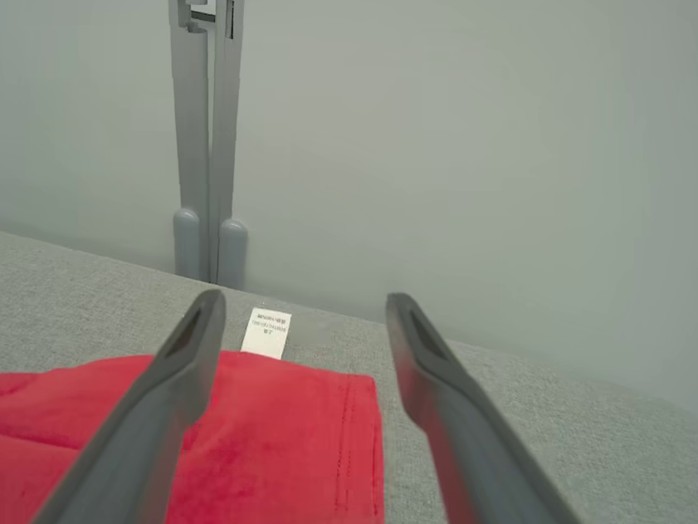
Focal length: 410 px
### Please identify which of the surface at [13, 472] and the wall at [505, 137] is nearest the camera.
the surface at [13, 472]

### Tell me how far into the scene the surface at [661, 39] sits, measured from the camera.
41 cm

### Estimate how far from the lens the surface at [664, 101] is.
45 cm

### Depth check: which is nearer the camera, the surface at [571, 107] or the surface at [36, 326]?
the surface at [36, 326]

